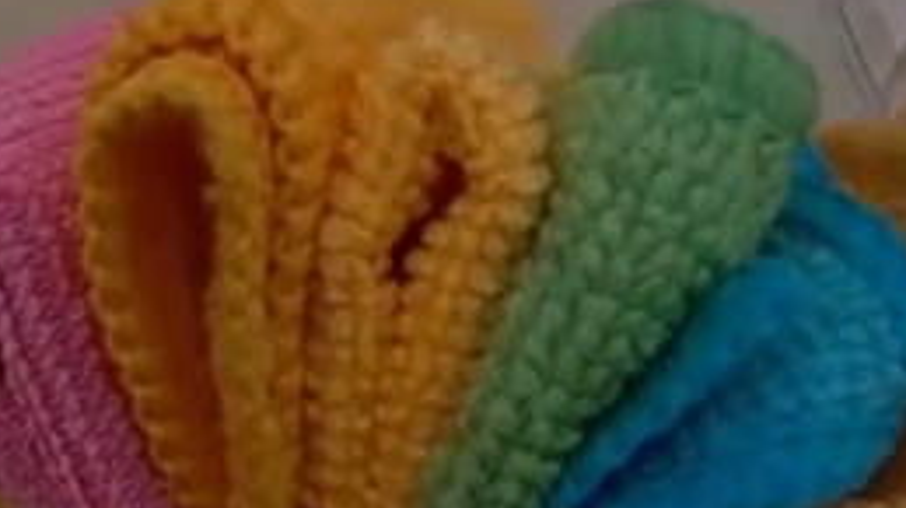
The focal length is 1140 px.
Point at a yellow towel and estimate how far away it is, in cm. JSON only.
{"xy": [316, 78], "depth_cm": 7.9}
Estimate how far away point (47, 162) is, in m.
0.085
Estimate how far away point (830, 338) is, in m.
0.075
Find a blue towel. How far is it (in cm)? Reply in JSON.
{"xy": [757, 425], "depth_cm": 7.3}
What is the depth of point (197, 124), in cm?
7.9
